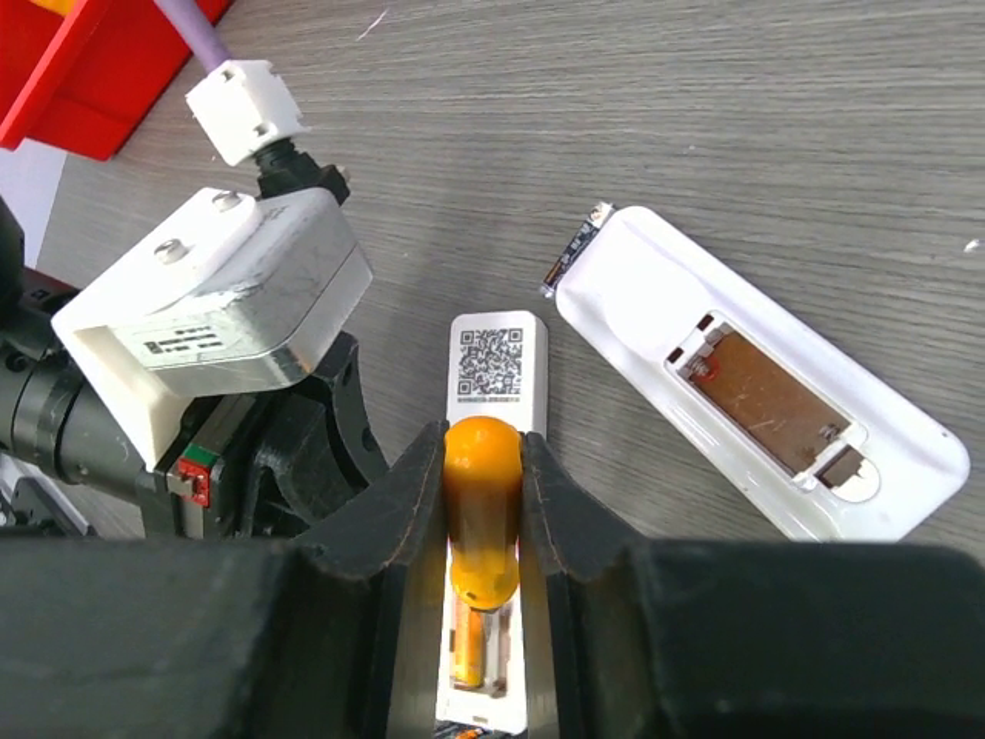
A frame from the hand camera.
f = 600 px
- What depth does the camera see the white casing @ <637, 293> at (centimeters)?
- 20 centimeters
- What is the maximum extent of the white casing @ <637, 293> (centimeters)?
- 13 centimeters
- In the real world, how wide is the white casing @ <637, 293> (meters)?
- 0.05 meters
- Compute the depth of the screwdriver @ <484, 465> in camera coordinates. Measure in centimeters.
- 11 centimeters
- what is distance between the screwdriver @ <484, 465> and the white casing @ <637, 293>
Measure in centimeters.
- 11 centimeters
